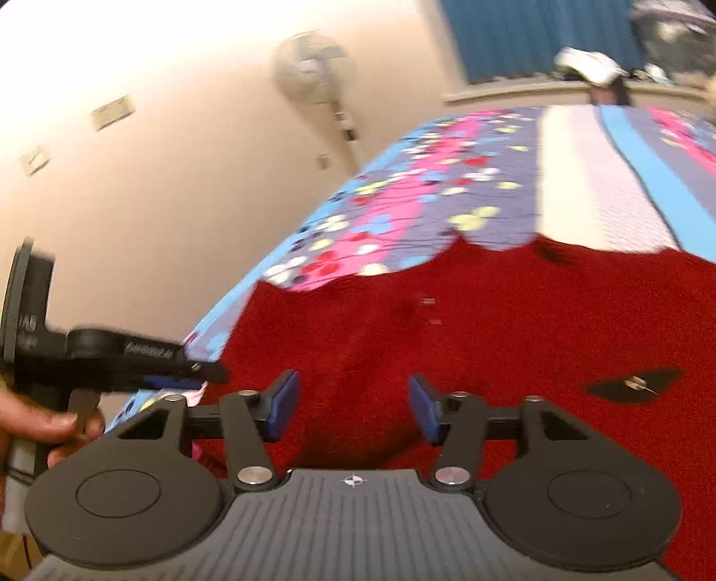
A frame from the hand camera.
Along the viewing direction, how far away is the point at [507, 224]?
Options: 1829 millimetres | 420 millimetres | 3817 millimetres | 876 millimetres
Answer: 420 millimetres
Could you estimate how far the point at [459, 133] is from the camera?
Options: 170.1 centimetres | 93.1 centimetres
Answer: 93.1 centimetres
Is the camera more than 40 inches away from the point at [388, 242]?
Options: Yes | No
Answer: No
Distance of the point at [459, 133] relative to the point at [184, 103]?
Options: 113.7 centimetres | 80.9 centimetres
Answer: 113.7 centimetres
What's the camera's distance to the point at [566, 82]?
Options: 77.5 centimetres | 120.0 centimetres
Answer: 120.0 centimetres
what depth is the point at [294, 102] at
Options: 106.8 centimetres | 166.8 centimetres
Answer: 166.8 centimetres
